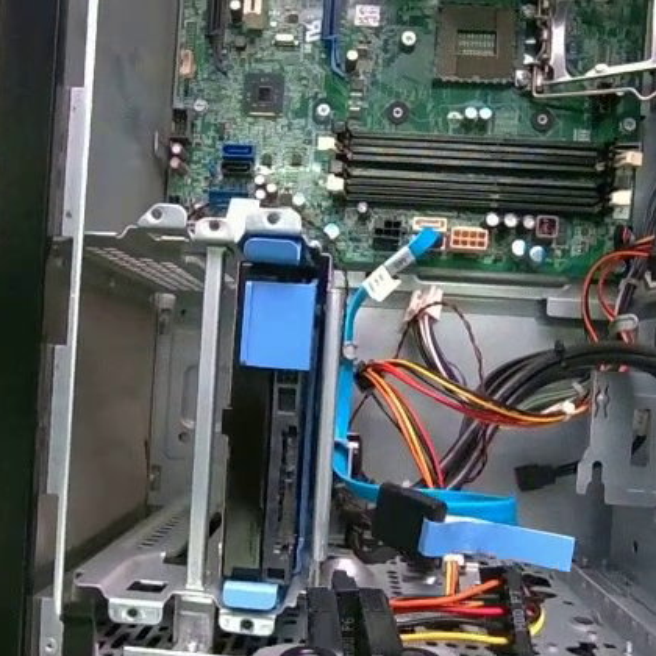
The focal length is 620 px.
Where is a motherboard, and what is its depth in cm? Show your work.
Position in the image: (388, 117)
Opposite edges: (174, 131), (638, 137)
Size in the image = √((638 − 174)² + (137 − 131)²) = 464 px
True size ≈ 24.6 cm
Depth = focal length × true size ÷ size in the image = 620 × 24.6 ÷ 464 = 32.9 cm
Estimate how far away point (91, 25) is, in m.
0.184
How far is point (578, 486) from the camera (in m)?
0.286
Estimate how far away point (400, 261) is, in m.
0.281
